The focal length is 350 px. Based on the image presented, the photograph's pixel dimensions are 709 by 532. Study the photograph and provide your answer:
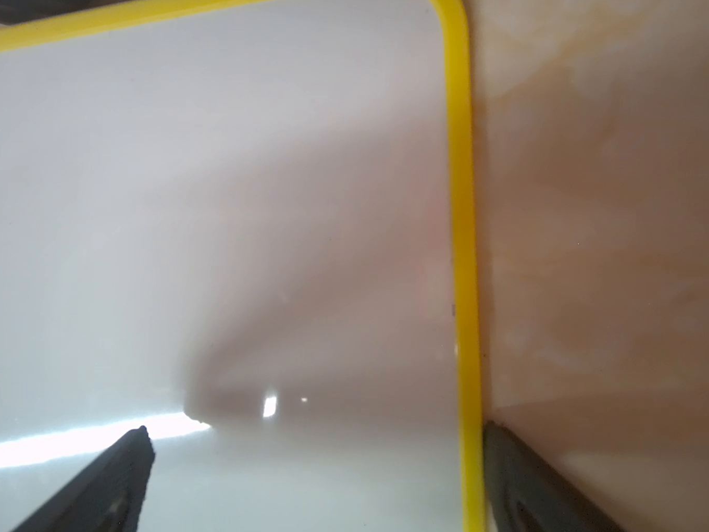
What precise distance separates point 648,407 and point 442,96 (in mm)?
81

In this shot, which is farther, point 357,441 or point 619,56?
point 357,441

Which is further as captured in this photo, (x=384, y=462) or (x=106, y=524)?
(x=384, y=462)

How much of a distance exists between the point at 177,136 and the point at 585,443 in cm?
12.6

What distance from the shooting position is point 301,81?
0.085 metres

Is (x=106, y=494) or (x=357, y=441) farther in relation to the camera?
(x=357, y=441)

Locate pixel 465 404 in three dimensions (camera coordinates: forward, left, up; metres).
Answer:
(0.101, -0.029, -0.035)

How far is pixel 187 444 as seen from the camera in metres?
0.110

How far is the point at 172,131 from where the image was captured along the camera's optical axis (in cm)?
8.8

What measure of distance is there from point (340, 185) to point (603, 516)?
3.15 inches

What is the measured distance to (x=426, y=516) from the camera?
107 millimetres

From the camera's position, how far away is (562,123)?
0.280ft

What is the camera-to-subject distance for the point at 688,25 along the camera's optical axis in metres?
0.075

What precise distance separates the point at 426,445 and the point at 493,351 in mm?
31

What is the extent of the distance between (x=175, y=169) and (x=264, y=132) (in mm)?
27

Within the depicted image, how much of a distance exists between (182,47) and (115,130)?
0.092ft

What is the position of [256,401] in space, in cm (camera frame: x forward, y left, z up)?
(10.7, 3.1, -3.9)

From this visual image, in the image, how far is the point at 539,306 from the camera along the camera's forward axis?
94 mm

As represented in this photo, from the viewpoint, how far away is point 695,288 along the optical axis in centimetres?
8.1

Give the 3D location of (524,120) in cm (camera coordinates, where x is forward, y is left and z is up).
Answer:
(8.8, -3.9, 3.2)

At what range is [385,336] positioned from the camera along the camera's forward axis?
10.0cm
